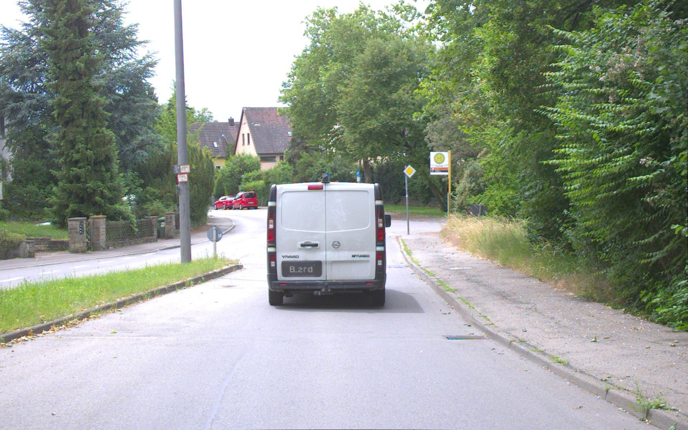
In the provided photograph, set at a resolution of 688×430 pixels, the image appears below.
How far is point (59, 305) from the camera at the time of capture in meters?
16.2

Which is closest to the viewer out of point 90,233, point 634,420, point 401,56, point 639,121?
point 634,420

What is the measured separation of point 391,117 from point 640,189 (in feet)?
203

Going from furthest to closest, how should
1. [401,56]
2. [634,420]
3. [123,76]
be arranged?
[401,56], [123,76], [634,420]

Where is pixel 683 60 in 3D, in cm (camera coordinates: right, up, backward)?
(407, 178, -1462)

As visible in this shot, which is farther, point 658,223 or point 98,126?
point 98,126

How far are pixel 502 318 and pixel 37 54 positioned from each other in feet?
173

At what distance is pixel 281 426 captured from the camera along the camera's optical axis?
8.30 m

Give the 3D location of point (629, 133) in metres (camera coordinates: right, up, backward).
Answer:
(3.42, 0.91, -14.59)

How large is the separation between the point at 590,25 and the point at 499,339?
252 inches

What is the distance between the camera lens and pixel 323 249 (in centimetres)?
1813

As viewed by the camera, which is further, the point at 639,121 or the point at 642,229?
the point at 642,229

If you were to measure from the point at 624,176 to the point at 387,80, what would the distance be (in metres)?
63.1

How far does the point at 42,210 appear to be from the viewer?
63.4 meters

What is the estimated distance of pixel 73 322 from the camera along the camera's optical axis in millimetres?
15705

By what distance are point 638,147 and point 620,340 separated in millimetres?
3018

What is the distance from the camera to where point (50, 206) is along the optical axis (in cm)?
6408

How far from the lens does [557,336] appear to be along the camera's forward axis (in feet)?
46.6

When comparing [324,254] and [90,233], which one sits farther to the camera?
[90,233]

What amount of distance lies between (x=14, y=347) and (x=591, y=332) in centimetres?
661

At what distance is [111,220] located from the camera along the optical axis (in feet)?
164

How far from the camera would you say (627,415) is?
8.93 metres

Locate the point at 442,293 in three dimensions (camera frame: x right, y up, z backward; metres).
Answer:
(1.87, -1.52, -22.79)
